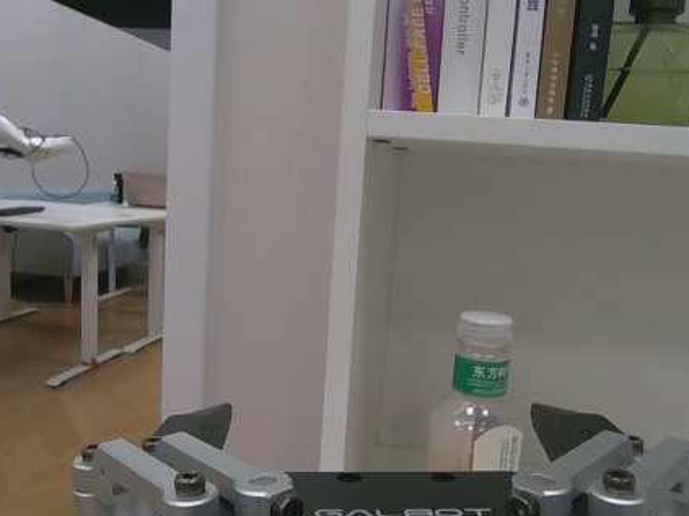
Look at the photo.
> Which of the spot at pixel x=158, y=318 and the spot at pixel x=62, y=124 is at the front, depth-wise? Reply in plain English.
The spot at pixel x=158, y=318 is closest.
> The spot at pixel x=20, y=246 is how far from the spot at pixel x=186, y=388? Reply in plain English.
Close to 395 centimeters.
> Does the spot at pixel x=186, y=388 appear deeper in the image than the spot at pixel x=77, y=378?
Nope
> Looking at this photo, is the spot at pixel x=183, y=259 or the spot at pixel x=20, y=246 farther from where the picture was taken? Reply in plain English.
It's the spot at pixel x=20, y=246.
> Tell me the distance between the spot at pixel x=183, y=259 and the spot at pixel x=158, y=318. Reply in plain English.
~311 centimeters
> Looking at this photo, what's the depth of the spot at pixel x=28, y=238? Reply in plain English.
I'd say 416 centimeters.
